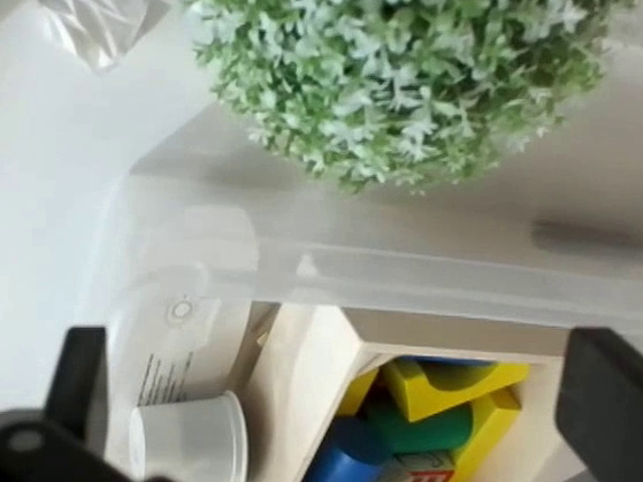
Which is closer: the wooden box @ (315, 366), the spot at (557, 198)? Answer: wooden box @ (315, 366)
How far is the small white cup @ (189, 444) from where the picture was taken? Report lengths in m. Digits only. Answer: 0.366
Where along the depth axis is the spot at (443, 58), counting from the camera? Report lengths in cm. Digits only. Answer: 22.0
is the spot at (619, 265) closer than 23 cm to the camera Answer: no
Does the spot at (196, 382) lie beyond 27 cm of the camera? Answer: yes
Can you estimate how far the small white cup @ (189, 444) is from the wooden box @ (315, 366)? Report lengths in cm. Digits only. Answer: 6.6
